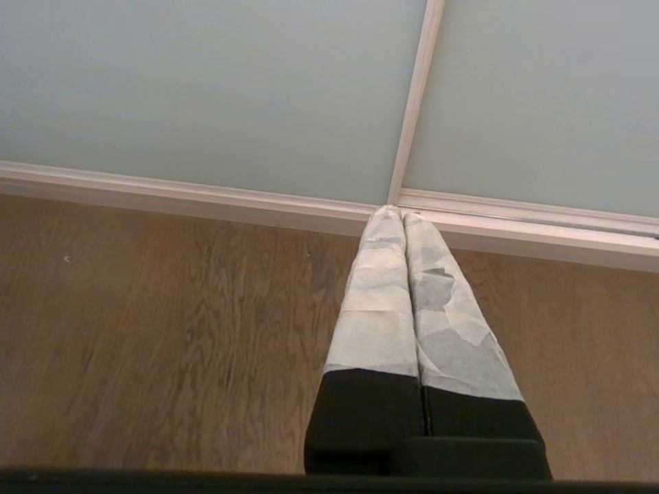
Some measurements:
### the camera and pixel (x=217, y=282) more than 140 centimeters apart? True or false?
false

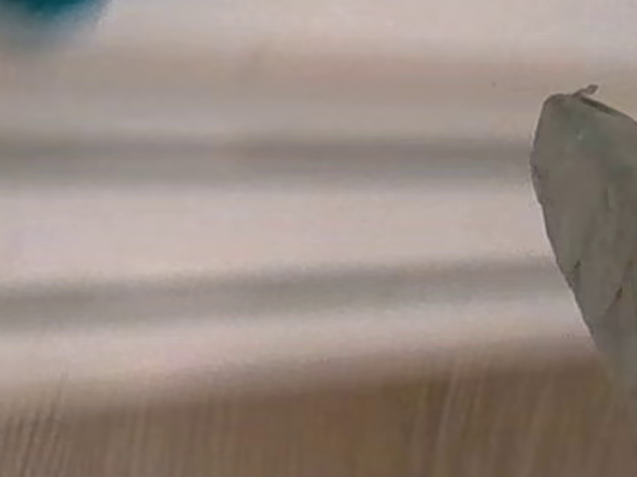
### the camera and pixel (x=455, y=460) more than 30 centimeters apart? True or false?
true

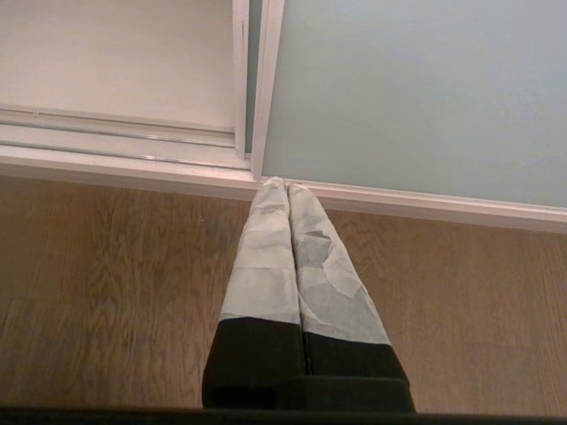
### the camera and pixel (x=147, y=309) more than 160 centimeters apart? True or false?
false

